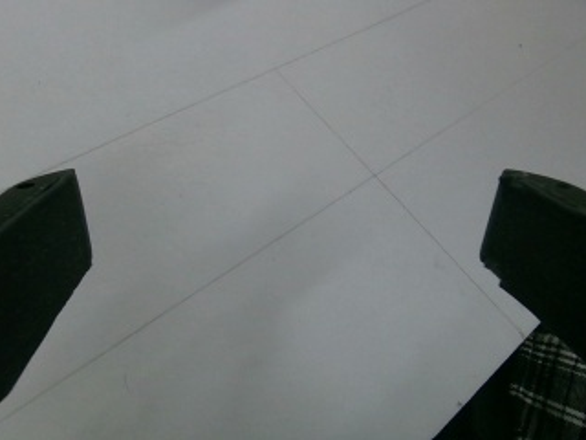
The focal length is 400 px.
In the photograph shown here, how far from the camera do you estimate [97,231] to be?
0.178 m

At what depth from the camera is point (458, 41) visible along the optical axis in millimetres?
296

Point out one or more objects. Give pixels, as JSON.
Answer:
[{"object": "plaid sleeve", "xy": [566, 393]}]

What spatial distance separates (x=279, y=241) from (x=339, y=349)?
0.057 m

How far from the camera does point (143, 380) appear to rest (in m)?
0.155

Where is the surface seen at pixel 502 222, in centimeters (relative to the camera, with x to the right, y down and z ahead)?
(4.4, 0.1, 8.8)

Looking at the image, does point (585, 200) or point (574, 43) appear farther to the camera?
point (574, 43)

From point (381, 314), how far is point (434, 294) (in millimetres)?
31

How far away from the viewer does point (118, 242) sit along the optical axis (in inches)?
7.01

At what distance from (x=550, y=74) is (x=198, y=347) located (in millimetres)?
303

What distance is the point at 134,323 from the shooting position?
164 mm

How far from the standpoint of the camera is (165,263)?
0.587ft

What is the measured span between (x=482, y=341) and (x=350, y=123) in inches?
5.32

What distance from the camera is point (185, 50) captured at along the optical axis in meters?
0.241

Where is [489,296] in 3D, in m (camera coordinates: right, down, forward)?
(0.098, 0.038, 0.207)

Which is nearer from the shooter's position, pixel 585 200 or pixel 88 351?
pixel 585 200

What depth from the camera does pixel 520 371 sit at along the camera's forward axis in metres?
0.196

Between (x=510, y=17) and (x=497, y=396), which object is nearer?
(x=497, y=396)
